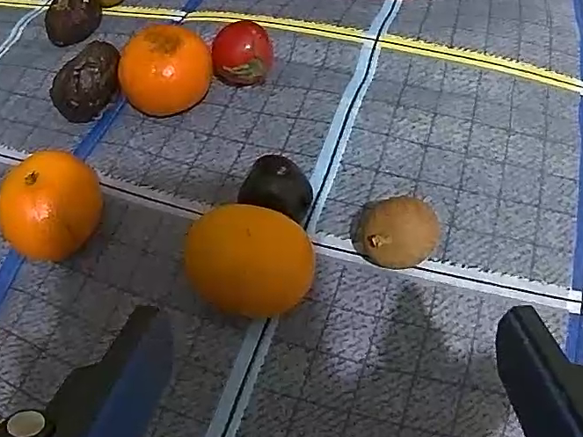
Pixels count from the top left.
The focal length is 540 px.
**If the image's left-right axis were kept as is, which side of the wrinkled dark fruit at (86,84) would the small brown fruit at (399,231) be on: right or left?**
Right

**In image coordinates where x increases rightward, what sign, positive or negative, does the horizontal displacement from the small brown fruit at (399,231) to the wrinkled dark fruit at (86,84) have?**
Negative

**Turn the image upside down: which of the small brown fruit at (399,231) or the wrinkled dark fruit at (86,84) would now appear higher?**
The small brown fruit

